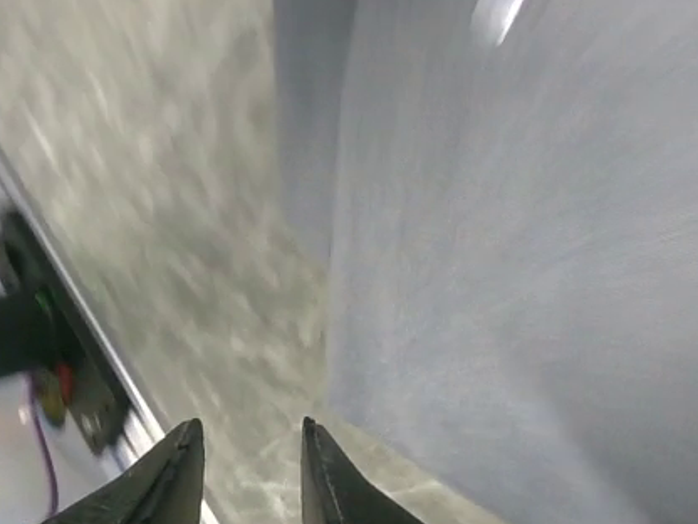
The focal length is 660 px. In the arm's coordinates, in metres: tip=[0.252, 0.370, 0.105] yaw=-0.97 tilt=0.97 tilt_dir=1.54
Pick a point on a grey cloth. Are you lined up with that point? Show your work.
Grey cloth: at (552, 202)
Where the gripper would land if lowered straight down: (500, 339)
Gap right in the picture ≈ 0.011 m
Gap up in the picture ≈ 0.044 m
Picture right, in the arm's axes = (cos(yaw), sin(yaw)) = (cos(-0.97), sin(-0.97)) = (0.565, -0.825)
Picture up, in the arm's axes = (-sin(yaw), cos(yaw)) = (0.825, 0.565)
Move = gap right × picture right + gap up × picture up = 0.011 × (0.565, -0.825) + 0.044 × (0.825, 0.565) = (0.043, 0.016) m
Goal = tip + move = (0.252, 0.370) + (0.043, 0.016) = (0.295, 0.386) m
Distance to move = √(0.043² + 0.016²) = 0.046 m
Lined up (within 0.02 m)? 0.046 ≥ 0.02, so no
